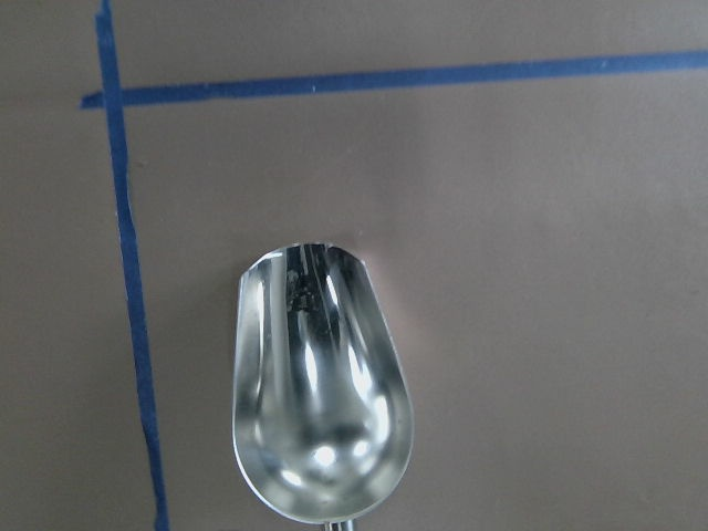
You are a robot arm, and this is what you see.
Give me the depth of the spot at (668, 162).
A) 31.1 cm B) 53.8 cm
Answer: A
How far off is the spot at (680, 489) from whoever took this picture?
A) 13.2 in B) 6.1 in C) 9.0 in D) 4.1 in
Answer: A
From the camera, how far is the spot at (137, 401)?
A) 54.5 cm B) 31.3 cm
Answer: B
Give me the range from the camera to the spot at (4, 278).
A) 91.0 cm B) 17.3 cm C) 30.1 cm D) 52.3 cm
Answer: C
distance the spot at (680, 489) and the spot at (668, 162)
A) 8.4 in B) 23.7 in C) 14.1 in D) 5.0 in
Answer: A
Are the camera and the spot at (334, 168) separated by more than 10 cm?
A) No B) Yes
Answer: B
